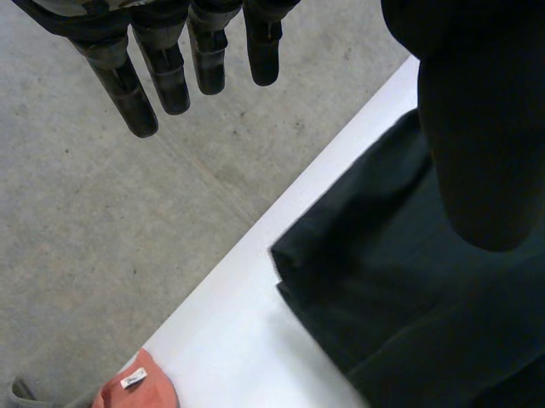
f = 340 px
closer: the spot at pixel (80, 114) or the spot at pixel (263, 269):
spot at pixel (263, 269)
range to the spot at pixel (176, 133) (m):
0.606
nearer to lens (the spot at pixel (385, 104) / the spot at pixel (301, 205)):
spot at pixel (301, 205)
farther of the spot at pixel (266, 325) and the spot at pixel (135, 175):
spot at pixel (135, 175)
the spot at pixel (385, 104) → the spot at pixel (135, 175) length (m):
0.472
